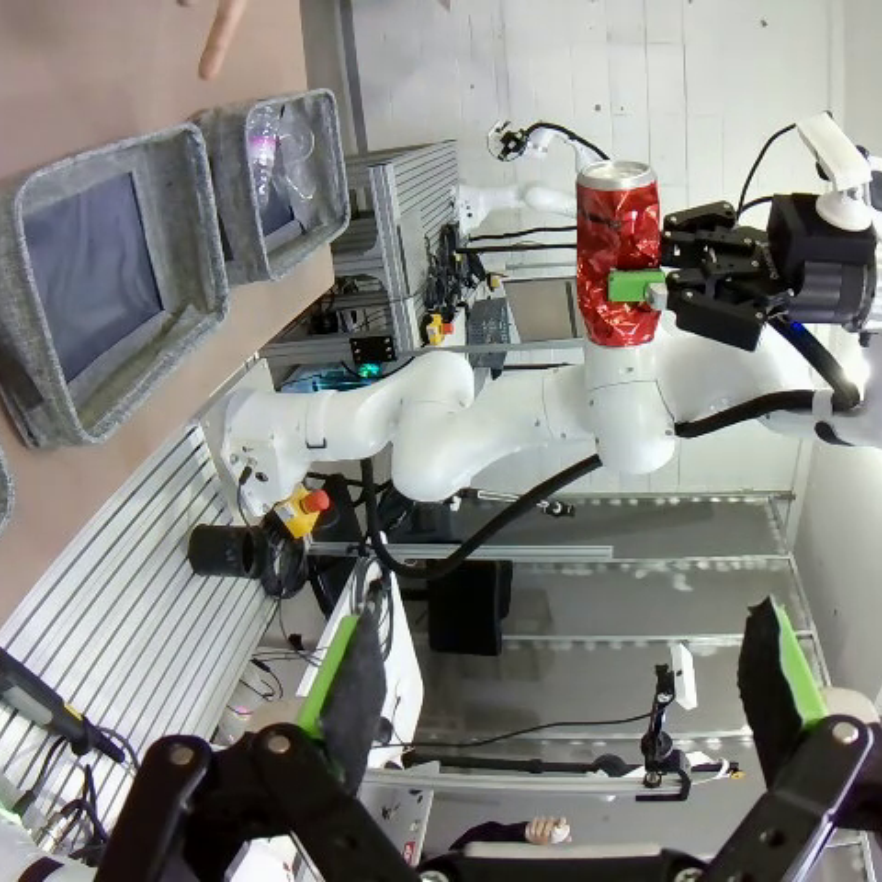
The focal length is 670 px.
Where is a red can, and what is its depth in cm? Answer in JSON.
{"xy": [618, 234], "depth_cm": 41.4}
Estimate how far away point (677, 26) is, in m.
2.772
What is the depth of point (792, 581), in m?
3.616
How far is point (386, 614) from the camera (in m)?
1.444
